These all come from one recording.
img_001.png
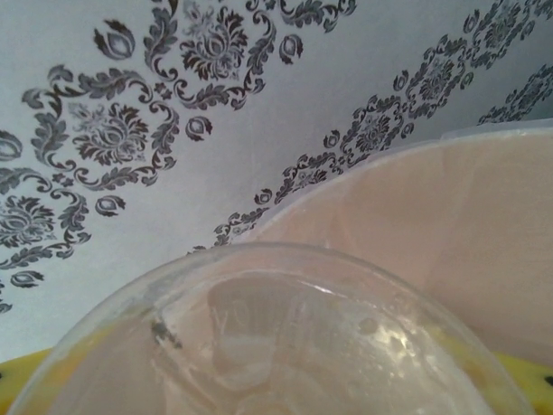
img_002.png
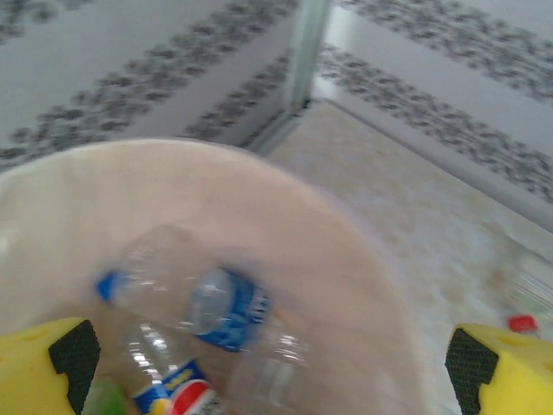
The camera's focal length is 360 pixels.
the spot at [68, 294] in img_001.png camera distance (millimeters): 203
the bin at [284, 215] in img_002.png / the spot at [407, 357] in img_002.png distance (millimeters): 105
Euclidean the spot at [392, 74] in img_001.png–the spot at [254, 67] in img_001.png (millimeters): 105
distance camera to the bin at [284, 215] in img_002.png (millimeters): 226
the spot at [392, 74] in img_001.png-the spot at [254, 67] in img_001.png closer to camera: spot at [254, 67] in img_001.png
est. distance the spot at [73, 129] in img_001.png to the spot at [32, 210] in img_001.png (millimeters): 45
